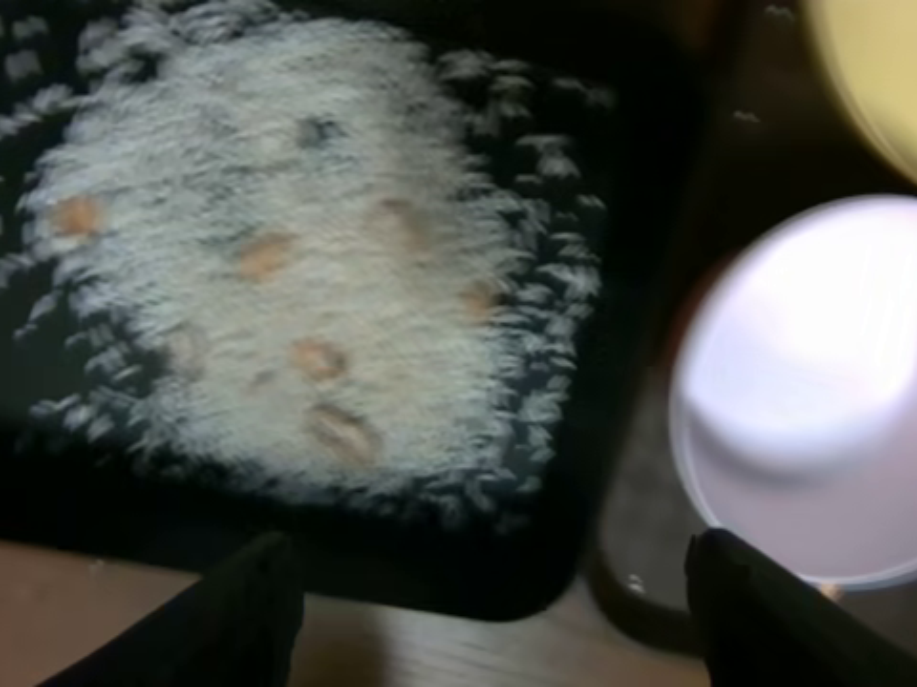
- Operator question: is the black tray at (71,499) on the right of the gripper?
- No.
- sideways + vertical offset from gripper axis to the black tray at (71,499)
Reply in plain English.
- To center the black tray at (71,499) on the tool axis, the gripper moves 13.8 cm to the left and 6.3 cm down.
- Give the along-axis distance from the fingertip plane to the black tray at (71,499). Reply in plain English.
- To be level with the black tray at (71,499), the gripper must still advance 8.9 cm.
